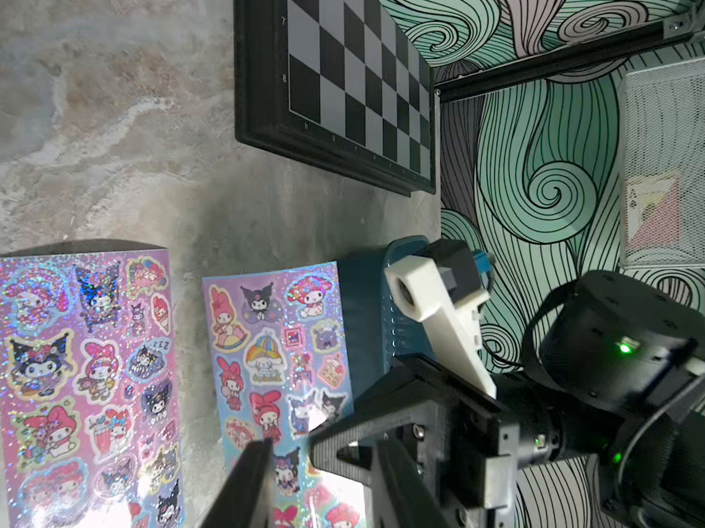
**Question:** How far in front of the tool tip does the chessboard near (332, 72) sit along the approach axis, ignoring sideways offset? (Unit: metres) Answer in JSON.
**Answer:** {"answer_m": 0.290}

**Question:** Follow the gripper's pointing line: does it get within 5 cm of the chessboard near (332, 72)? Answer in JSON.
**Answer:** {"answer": false}

